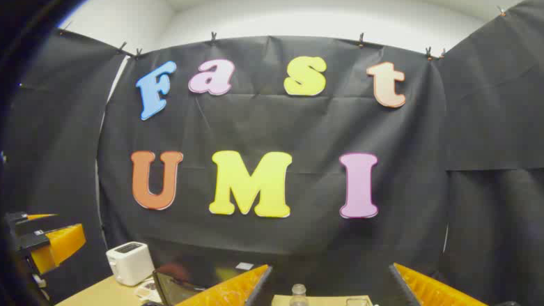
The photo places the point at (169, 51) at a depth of one hundred six centimetres.
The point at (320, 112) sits ninety-three centimetres from the camera.
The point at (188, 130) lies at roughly ninety-seven centimetres from the camera.
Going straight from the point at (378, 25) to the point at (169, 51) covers one hundred eighteen centimetres.
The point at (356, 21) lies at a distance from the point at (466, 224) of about one hundred twenty-nine centimetres.
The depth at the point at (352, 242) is eighty centimetres.
